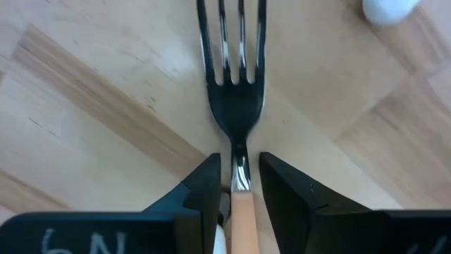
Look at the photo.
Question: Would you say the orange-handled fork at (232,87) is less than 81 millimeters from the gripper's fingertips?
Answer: Yes

